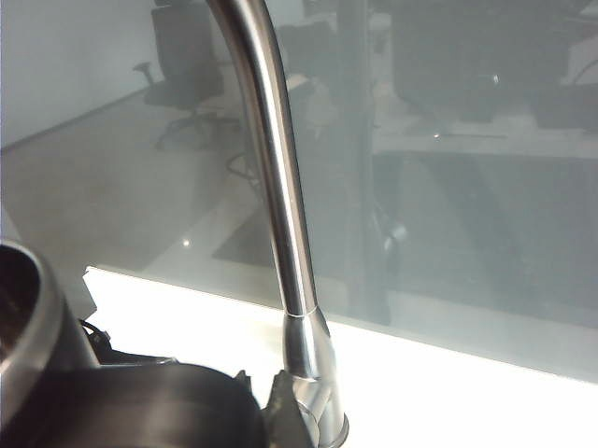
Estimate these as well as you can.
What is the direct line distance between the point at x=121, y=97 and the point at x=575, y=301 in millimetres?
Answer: 383 mm.
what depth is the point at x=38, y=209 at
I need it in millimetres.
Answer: 499 mm.
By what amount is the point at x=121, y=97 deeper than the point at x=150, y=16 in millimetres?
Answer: 48 mm.
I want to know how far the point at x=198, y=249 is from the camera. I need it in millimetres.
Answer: 422 mm.
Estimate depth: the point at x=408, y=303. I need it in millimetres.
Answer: 353 mm.
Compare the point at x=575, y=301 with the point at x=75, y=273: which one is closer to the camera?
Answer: The point at x=575, y=301.
